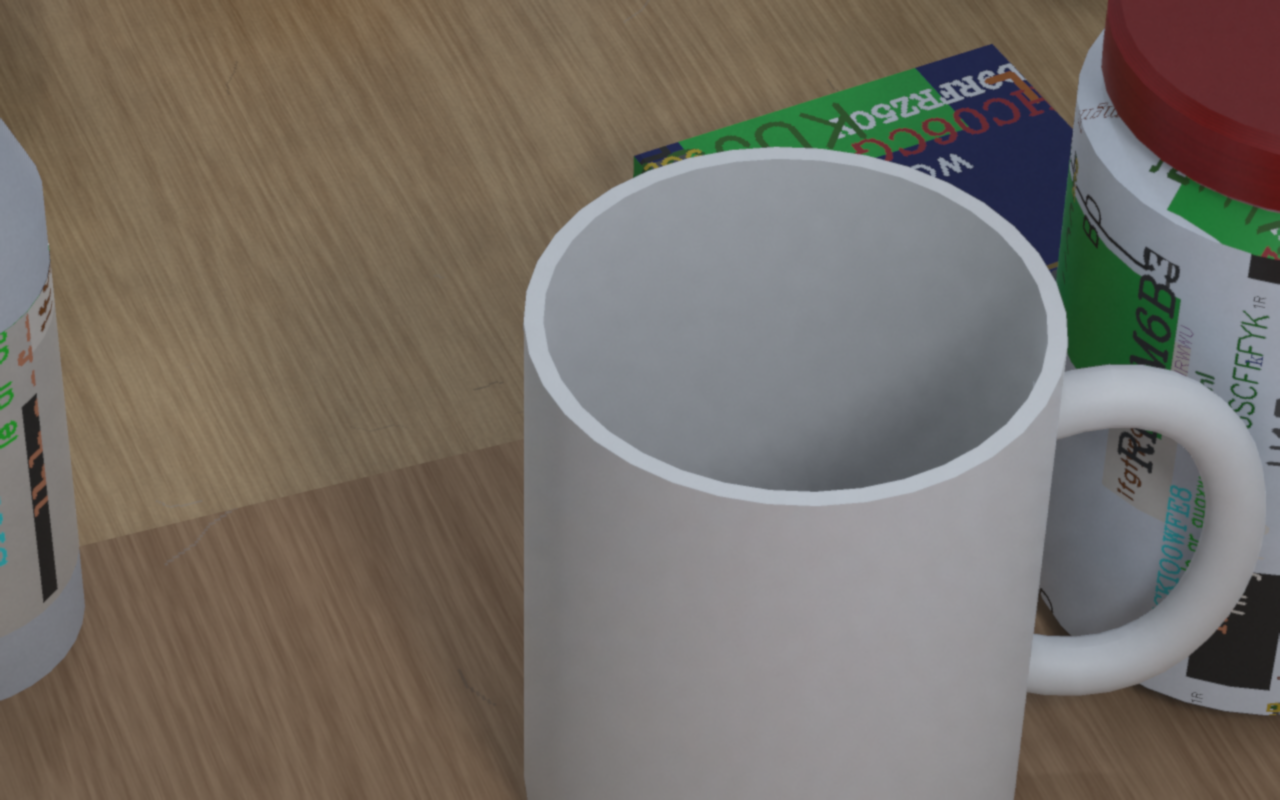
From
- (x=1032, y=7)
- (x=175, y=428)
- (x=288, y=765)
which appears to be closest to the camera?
(x=288, y=765)

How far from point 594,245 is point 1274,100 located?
10.9 cm

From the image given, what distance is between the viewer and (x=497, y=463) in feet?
2.498

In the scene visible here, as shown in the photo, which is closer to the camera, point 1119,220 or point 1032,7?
point 1119,220

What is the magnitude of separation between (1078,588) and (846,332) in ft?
0.216

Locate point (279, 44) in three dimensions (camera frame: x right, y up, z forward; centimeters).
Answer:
(-7.5, 7.4, 85.9)

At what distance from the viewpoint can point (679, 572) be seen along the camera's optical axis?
24.44 inches

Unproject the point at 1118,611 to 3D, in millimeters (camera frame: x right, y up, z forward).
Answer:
(82, -36, 708)

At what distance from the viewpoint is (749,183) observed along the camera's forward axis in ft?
2.193

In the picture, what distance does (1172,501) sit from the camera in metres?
0.684

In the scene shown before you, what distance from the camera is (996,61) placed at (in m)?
0.812

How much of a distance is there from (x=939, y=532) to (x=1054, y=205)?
17.5cm

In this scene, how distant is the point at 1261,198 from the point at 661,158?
175 millimetres

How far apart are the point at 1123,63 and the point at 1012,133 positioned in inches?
5.68

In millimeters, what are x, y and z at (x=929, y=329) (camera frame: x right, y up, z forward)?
(48, 12, 679)

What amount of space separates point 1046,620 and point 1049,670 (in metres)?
0.047

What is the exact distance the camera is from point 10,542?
27.29 inches

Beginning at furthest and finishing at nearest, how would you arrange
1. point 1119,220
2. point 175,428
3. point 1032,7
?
point 1032,7 > point 175,428 > point 1119,220

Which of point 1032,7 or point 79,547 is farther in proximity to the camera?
point 1032,7

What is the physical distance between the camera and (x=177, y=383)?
780mm

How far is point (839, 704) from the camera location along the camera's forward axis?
636 mm

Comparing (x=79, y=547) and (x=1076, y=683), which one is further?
(x=79, y=547)

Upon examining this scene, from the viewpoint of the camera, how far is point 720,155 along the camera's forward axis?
26.23 inches
